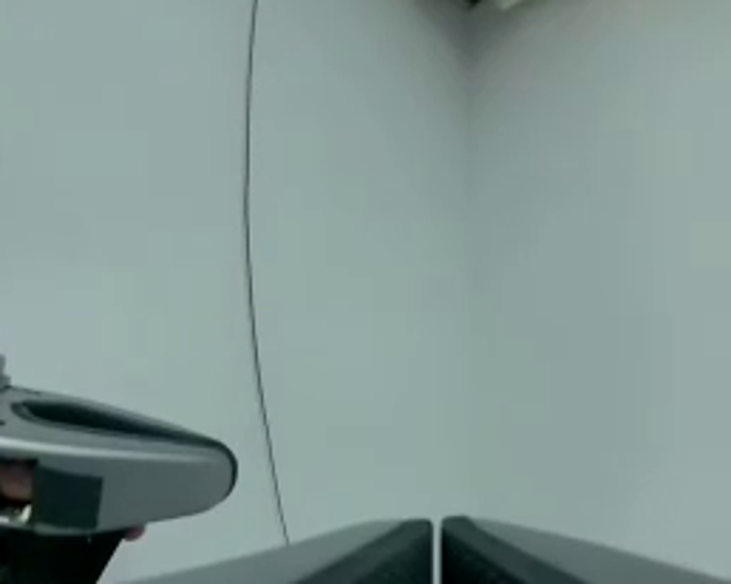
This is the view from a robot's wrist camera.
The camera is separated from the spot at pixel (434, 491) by 113 cm.
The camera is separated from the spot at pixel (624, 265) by 97 cm.
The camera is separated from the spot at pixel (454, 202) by 133 cm.
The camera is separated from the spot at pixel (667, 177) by 90 cm.
